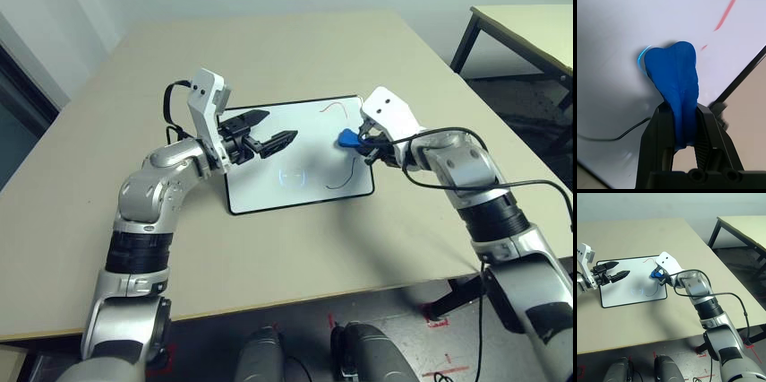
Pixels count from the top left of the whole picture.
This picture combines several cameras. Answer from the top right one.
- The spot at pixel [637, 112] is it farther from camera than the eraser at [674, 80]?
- Yep.
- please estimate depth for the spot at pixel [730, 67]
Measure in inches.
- 6.4 inches.
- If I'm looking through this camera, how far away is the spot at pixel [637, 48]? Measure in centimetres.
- 15.9 centimetres.
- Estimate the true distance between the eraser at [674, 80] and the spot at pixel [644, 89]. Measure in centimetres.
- 5.3 centimetres.
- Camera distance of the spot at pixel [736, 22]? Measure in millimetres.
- 155 millimetres.
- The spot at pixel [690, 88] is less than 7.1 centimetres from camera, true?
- Nope.
